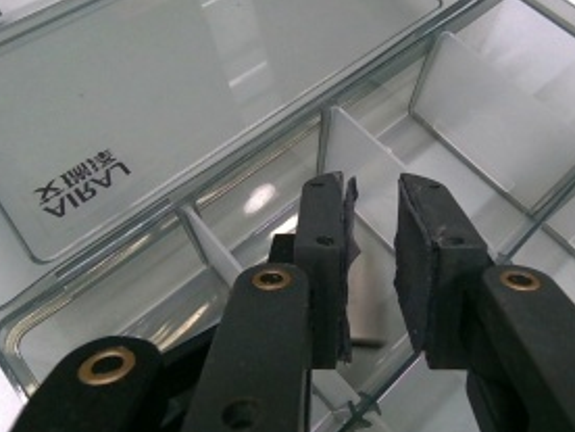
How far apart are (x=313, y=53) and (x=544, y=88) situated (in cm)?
9.4

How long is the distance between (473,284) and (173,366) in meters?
0.050

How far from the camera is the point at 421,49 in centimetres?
14.4

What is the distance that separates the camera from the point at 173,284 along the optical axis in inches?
5.79

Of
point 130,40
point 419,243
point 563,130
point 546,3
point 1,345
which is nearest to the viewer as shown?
point 419,243

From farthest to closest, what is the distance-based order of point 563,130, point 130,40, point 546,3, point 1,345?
point 130,40 → point 546,3 → point 563,130 → point 1,345

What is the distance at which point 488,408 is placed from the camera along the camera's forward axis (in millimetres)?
70

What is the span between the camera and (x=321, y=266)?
8.0 cm

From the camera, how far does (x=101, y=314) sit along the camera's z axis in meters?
0.144

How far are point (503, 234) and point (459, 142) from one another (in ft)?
0.124

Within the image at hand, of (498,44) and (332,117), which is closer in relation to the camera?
(332,117)

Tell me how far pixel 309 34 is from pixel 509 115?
0.093 meters

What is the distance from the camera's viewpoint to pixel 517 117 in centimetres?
13.6

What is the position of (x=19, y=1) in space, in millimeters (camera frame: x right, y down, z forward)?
(-108, -87, 197)

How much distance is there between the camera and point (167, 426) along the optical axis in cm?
6.4

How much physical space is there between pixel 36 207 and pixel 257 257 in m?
0.070

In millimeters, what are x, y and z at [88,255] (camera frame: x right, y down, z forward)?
(-47, 9, 114)

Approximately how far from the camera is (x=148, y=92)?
17.9 centimetres

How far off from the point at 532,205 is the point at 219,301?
0.366 feet

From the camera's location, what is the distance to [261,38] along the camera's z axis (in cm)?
19.1

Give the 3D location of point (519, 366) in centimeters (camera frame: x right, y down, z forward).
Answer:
(3.0, 2.0, 5.6)

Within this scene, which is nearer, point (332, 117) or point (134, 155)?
point (332, 117)
